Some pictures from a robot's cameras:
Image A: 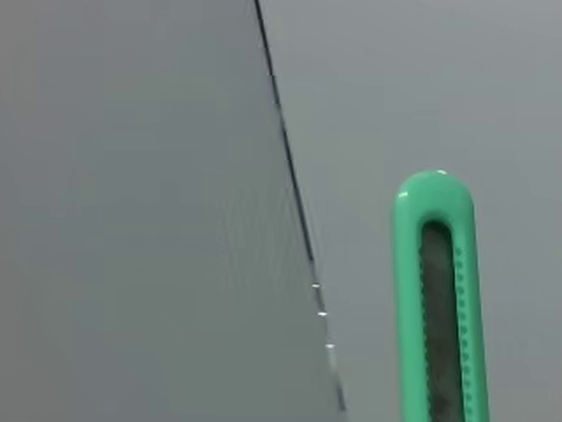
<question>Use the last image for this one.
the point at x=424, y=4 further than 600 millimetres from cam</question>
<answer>yes</answer>
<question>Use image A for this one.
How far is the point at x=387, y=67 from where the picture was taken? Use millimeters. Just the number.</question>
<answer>814</answer>
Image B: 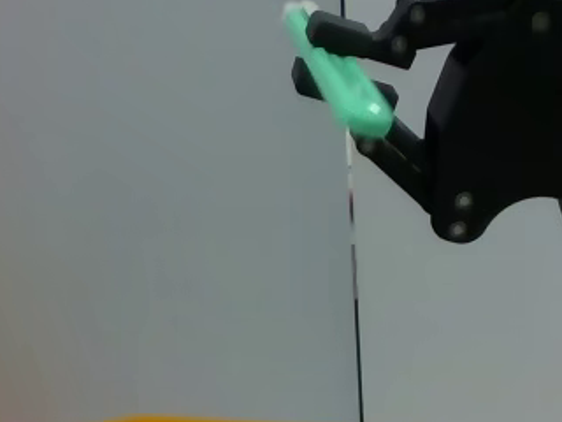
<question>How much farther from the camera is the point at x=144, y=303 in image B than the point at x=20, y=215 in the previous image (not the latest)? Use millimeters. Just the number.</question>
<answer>86</answer>
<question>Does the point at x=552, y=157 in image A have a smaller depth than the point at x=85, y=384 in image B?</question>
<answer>no</answer>
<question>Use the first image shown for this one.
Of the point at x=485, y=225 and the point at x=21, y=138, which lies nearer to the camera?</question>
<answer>point at x=21, y=138</answer>
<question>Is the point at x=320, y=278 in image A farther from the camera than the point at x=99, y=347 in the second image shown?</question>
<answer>yes</answer>
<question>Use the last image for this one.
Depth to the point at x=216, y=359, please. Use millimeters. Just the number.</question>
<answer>709</answer>
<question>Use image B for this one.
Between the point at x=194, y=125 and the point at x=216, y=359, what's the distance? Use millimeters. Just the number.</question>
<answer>157</answer>
